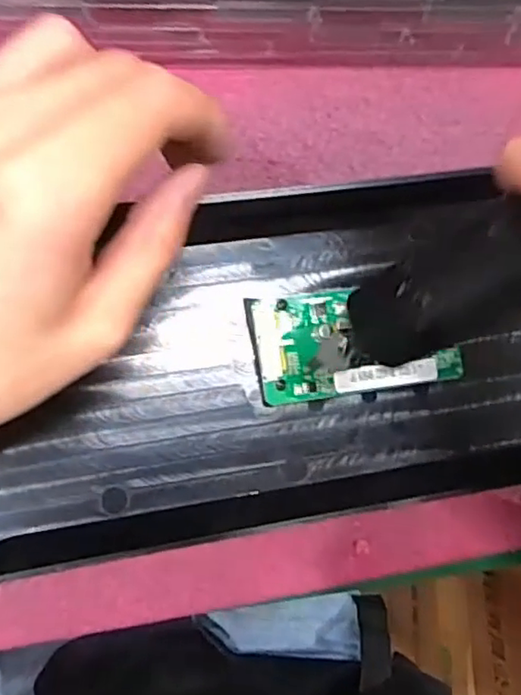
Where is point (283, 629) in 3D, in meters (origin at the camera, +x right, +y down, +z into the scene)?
(0.016, 0.200, 0.434)

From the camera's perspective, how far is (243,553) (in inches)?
10.60

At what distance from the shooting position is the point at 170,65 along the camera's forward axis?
28.8cm

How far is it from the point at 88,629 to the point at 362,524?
129 mm

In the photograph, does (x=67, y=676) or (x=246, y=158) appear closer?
(x=246, y=158)

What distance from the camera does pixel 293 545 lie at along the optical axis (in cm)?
27.5

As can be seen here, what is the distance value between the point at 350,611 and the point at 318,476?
23.5cm

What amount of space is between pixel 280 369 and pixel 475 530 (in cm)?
12.3

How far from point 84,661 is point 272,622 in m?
0.132

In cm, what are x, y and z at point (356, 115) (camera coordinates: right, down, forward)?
(4.8, -11.6, 30.9)

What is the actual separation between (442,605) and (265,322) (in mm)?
759

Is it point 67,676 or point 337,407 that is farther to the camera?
point 67,676

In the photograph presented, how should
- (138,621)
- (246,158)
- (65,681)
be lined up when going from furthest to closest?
(65,681) → (246,158) → (138,621)

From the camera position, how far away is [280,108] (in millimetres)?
301

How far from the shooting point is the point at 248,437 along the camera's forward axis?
0.276 meters

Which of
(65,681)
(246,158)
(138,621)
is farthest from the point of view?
(65,681)

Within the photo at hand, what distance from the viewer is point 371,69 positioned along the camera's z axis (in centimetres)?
30.9

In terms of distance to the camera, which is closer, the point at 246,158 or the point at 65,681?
the point at 246,158

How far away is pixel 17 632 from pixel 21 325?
166 mm

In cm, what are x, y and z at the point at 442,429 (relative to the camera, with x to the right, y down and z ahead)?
(8.7, 4.0, 29.8)

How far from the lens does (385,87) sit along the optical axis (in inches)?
12.27

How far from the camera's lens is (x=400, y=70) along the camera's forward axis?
0.313m

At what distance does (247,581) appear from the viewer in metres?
0.270
